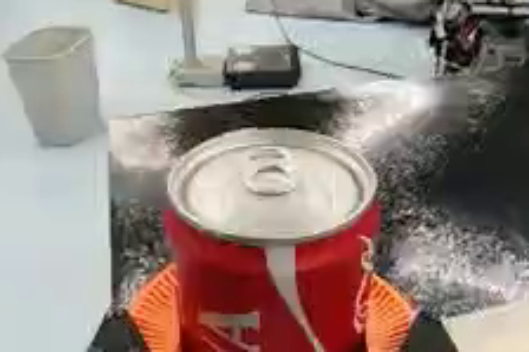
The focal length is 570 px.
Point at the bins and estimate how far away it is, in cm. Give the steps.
Position in the image: (60, 90)
Edge pixels: (46, 26), (58, 144)
Span in pixels = √((58 − 46)² + (144 − 26)²) = 119 px
True span ≈ 46.5 cm
Depth = focal length × true span ÷ span in pixels = 570 × 46.5 ÷ 119 = 222.7 cm
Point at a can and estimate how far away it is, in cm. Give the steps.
Position in the image: (272, 341)
Edge pixels: (180, 309), (364, 309)
Span in pixels = 364 − 180 = 184 px
True span ≈ 4.9 cm
Depth = focal length × true span ÷ span in pixels = 570 × 4.9 ÷ 184 = 15.2 cm
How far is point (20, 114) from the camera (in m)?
2.432
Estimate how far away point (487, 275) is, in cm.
37.1
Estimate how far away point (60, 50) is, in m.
2.233
